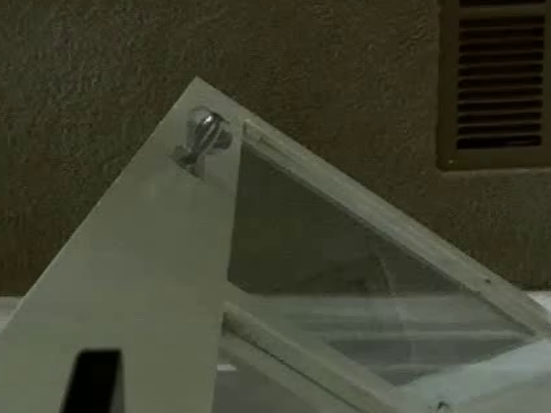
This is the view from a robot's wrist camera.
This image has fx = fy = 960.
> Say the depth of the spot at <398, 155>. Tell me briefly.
Around 43.0 inches.
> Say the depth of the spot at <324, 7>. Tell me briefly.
Around 41.6 inches.
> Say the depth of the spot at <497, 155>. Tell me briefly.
Around 43.2 inches.
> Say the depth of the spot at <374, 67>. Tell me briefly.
Around 42.2 inches.
